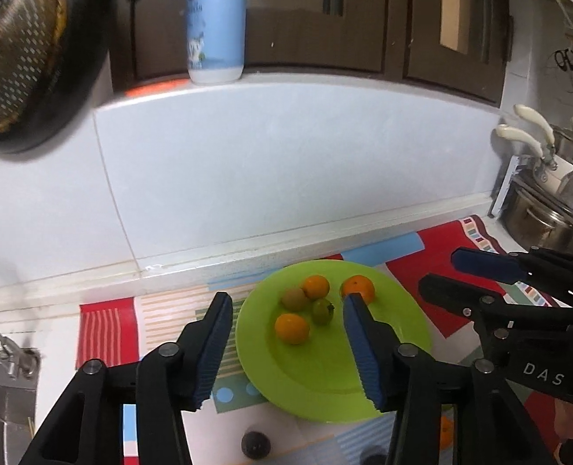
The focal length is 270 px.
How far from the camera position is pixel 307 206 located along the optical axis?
342mm

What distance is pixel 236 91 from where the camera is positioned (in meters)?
0.23

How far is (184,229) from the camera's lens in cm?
29.8

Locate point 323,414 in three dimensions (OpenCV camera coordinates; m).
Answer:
(0.033, 0.163, 0.201)

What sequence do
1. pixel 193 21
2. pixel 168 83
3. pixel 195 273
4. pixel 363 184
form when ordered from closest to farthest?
pixel 193 21 < pixel 168 83 < pixel 195 273 < pixel 363 184

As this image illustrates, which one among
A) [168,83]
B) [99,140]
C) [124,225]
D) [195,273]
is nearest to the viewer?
[99,140]

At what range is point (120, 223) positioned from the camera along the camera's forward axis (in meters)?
0.26

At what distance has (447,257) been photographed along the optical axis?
1.289 feet

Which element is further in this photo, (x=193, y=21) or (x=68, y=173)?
(x=68, y=173)

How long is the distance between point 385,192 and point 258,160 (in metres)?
0.20

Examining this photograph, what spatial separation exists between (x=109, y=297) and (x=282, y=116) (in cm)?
30.5

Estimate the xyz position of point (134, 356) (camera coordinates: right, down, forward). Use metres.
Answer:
(-0.171, 0.141, 0.248)

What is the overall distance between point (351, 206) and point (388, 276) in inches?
4.32

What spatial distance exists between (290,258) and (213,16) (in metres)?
0.30

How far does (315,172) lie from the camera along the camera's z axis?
0.31 meters

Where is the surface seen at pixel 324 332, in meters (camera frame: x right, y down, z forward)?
(0.043, 0.114, 0.289)

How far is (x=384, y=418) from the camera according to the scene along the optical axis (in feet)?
0.67

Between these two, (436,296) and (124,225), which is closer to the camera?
(436,296)

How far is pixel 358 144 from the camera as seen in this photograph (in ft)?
1.03

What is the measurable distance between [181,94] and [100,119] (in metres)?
0.08

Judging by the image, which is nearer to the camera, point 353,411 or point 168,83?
point 353,411

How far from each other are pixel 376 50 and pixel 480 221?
0.40 m

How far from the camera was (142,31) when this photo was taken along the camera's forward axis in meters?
0.20
